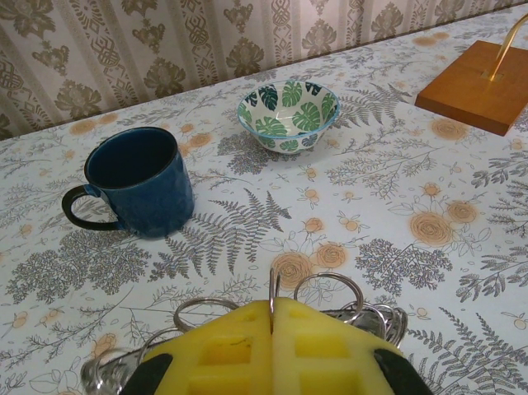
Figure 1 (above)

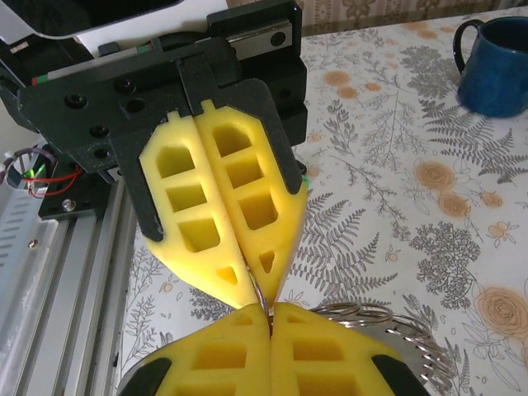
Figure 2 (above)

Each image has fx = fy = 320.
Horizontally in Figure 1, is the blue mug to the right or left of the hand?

Left.

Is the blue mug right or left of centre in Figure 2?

Right.

